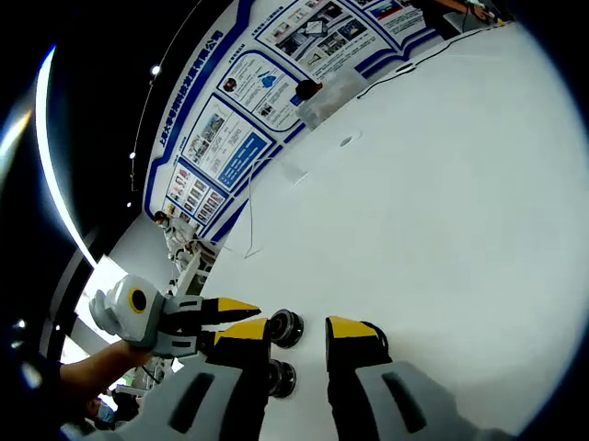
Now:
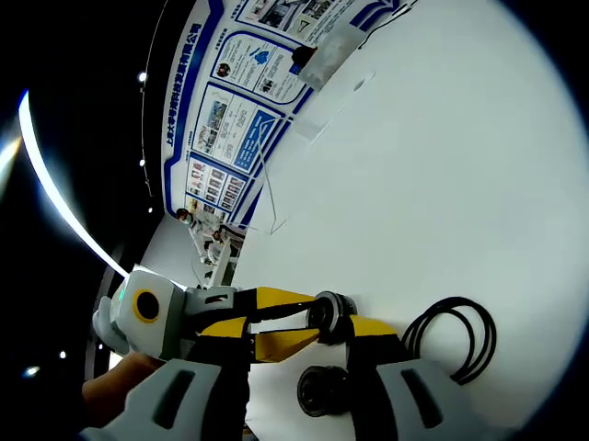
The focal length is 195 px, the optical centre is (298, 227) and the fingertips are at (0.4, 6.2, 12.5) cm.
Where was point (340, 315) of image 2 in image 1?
[291, 328]
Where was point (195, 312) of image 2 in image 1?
[171, 312]
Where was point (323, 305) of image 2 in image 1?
[280, 318]
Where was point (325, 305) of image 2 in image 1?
[282, 318]
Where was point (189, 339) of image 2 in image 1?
[163, 332]
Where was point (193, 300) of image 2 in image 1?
[170, 303]
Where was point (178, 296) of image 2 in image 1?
[159, 297]
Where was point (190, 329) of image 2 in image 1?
[167, 325]
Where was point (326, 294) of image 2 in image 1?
[284, 311]
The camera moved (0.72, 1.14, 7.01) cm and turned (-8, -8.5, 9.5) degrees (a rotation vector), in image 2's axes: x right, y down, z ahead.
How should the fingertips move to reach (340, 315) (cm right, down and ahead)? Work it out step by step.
Same point in image 1: (291, 328)
Lens distortion: too large to triangulate
Depth by eye ≈ 12.0 cm
Right of the camera ≈ 2.8 cm
Down from the camera ≈ 6.0 cm
Offset = (right, down, depth) - fingertips = (2.8, 6.0, 12.0) - (0.4, 6.2, 12.5) = (2.4, -0.2, -0.5) cm
Between the fingers? maybe
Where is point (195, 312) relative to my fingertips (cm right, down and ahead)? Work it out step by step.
Same point in image 1: (171, 312)
Lens distortion: too large to triangulate
Depth by eye ≈ 15.0 cm
Right of the camera ≈ -9.5 cm
Down from the camera ≈ 7.9 cm
Offset = (right, down, depth) - fingertips = (-9.5, 7.9, 15.0) - (0.4, 6.2, 12.5) = (-9.9, 1.7, 2.5) cm
Between the fingers? no
